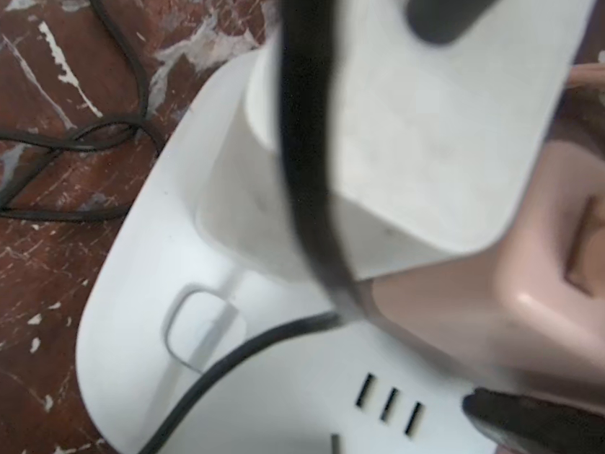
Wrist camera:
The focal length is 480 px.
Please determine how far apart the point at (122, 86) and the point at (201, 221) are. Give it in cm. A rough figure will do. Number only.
6

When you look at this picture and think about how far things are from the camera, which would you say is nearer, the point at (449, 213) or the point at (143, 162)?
point at (449, 213)

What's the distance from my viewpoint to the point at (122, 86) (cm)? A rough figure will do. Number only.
13

